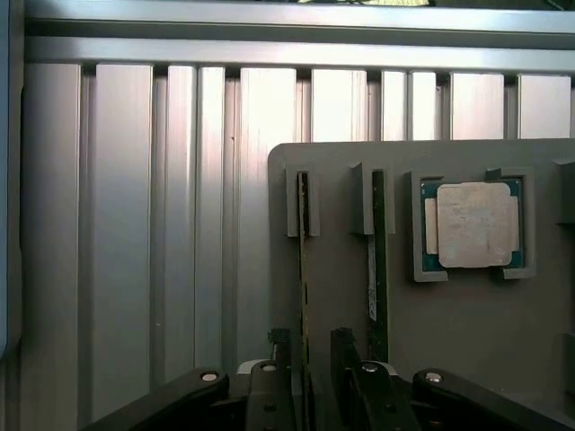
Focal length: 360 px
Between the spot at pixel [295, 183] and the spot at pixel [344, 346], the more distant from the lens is the spot at pixel [295, 183].
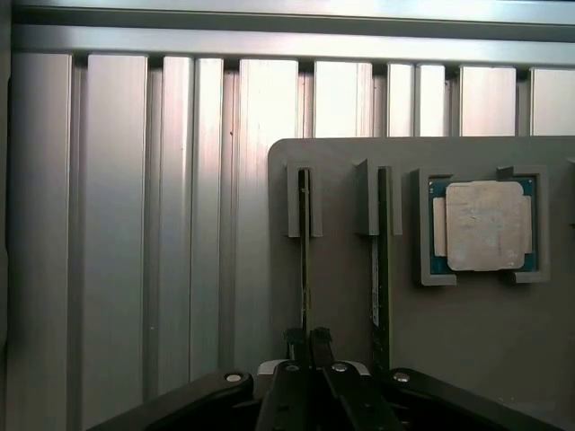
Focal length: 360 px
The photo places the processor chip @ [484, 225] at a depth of 16.9 cm.
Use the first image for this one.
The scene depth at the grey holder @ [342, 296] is 18.9 cm.
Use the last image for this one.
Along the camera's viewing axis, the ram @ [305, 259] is 16.7 cm out.
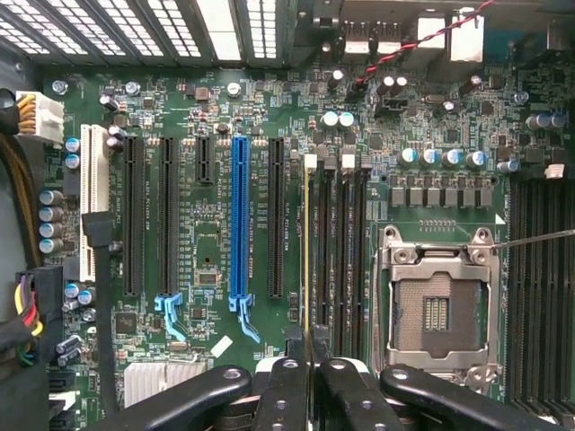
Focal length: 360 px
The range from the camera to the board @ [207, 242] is 20.6 cm.
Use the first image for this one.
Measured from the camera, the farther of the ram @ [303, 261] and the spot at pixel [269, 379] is the ram @ [303, 261].
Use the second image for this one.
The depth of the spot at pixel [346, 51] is 19.0 cm.
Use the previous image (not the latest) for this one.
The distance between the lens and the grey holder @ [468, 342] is 18.2 cm.
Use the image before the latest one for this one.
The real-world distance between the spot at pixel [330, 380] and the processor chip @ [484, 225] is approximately 11.7 cm.
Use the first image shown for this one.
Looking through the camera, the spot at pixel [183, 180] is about 19.6 cm away.
